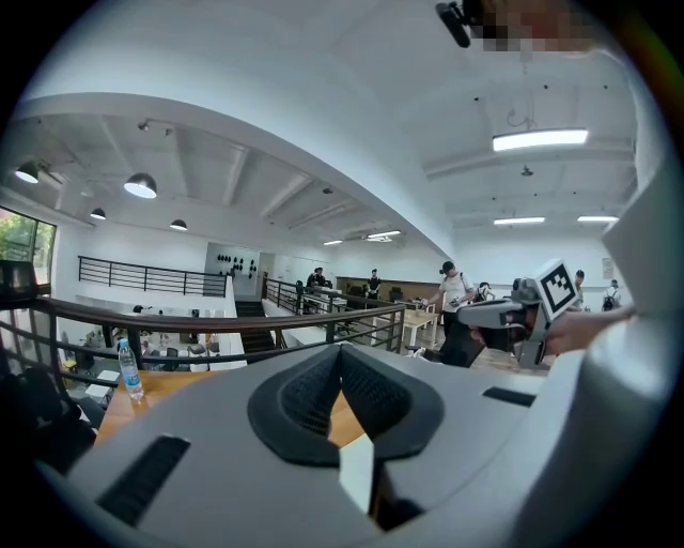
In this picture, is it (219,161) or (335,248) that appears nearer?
(219,161)

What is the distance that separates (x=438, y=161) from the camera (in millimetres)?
2415

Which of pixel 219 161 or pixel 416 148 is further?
pixel 219 161

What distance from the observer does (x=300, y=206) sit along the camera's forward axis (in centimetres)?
499.9

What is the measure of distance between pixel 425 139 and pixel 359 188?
6.317 feet

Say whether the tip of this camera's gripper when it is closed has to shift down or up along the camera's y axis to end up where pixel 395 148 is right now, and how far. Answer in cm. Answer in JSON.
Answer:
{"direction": "up", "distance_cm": 182.9}

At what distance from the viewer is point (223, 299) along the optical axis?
5265 mm

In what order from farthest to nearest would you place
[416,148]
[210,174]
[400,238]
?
[400,238], [210,174], [416,148]

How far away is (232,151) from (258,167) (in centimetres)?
72.5

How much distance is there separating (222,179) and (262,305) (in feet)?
15.790

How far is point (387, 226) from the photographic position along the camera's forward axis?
5643 mm

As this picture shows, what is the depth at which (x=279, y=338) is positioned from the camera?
15.674 feet

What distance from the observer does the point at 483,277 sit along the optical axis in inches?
155.35

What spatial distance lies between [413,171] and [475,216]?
302.6 cm

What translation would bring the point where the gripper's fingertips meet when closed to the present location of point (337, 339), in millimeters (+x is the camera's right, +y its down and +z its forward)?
(-28, 558, 1193)

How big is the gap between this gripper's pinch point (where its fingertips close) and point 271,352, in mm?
1058

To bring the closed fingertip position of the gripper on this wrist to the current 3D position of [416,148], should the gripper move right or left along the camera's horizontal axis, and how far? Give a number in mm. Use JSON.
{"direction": "right", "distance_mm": 1331}

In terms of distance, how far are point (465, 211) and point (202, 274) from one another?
878.7cm

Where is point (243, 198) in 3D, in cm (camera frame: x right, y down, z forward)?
(-322.4, -233.3, 467.8)

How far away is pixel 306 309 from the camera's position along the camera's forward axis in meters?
4.614

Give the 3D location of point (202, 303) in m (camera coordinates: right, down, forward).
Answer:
(-4.940, 1.276, 4.709)

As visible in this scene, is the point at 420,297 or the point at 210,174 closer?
the point at 210,174

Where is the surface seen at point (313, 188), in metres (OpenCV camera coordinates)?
(-0.683, -2.101, 3.984)

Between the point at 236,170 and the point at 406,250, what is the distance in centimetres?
597.1

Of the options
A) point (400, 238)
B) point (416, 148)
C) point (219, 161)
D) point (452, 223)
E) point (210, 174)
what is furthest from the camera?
point (400, 238)

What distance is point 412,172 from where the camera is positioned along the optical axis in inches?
92.15

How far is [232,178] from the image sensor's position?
351.7cm
